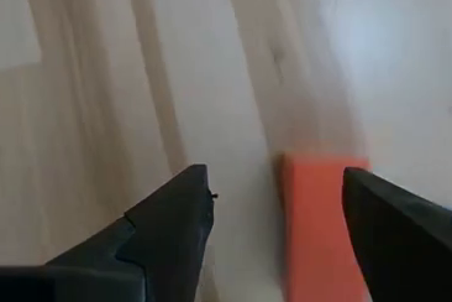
* **the orange block forward separation from the jaw tips along the gripper's axis (inches):** 0.8
* **the orange block horizontal side vs hand:** right
